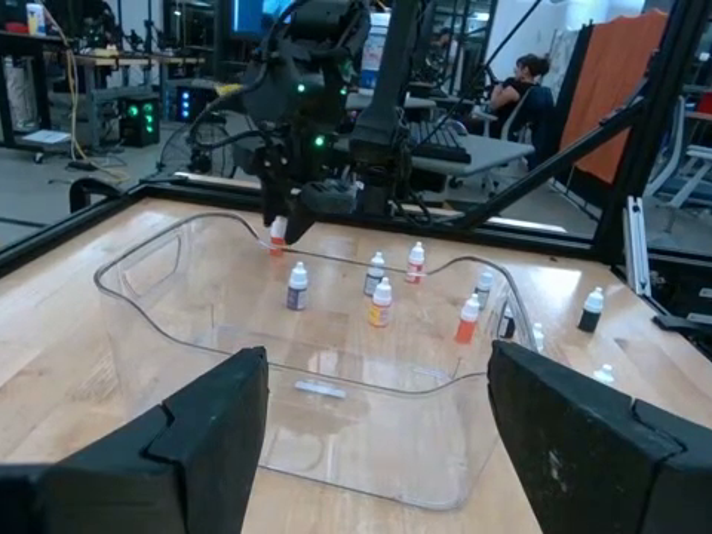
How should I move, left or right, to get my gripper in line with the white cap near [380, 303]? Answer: From what I can see, right.
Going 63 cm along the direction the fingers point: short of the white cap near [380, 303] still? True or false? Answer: False.
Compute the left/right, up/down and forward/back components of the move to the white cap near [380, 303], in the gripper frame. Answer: Move the gripper 4.0 cm to the right, 14.3 cm down and 35.8 cm forward.
